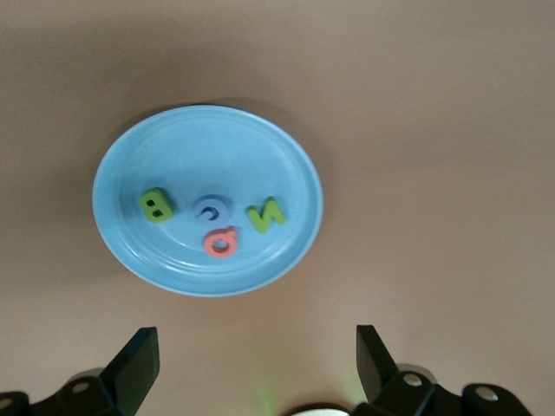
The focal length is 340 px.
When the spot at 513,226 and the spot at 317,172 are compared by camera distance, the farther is the spot at 513,226.
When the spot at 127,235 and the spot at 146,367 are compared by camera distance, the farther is the spot at 127,235.
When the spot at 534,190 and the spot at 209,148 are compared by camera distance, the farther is the spot at 534,190.
